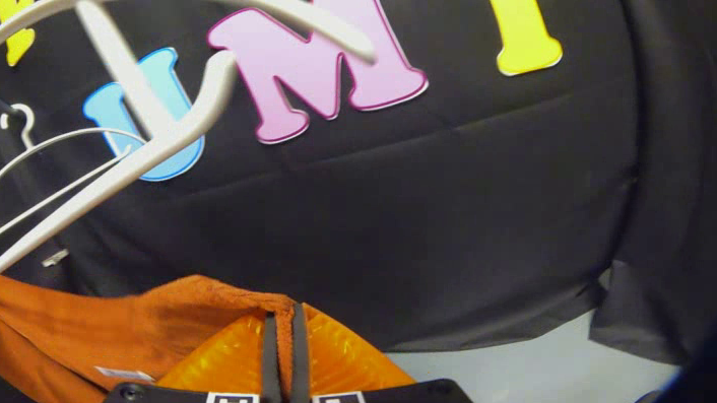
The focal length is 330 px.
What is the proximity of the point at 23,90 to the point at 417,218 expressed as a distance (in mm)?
1186

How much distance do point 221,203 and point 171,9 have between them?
20.54 inches

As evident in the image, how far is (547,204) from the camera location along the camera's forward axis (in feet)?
2.380

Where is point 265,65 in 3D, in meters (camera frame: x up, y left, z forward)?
(0.296, 0.170, 0.555)

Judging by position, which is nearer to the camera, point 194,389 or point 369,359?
point 194,389

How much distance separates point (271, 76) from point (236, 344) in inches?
23.08

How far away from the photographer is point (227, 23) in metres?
0.505

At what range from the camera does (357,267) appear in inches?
32.55

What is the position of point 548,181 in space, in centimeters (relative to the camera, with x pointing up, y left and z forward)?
(3.7, -46.3, 68.9)

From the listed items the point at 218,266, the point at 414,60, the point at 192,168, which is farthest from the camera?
the point at 218,266

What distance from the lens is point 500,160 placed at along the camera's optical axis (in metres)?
0.658

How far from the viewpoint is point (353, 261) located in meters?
0.815

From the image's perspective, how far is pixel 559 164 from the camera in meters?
0.661

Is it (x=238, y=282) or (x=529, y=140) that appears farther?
(x=238, y=282)

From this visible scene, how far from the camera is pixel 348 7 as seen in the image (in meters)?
0.492

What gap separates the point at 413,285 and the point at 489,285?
23.9 centimetres

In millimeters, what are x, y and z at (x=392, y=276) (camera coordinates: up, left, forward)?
(-226, -96, 849)

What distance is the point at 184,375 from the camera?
0.075m

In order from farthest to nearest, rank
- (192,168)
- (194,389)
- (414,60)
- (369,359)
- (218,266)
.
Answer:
(218,266)
(192,168)
(414,60)
(369,359)
(194,389)

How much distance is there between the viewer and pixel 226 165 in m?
0.670

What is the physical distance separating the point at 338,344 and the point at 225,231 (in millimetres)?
736

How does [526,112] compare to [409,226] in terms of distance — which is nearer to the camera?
[526,112]

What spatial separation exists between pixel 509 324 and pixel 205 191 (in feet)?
3.689
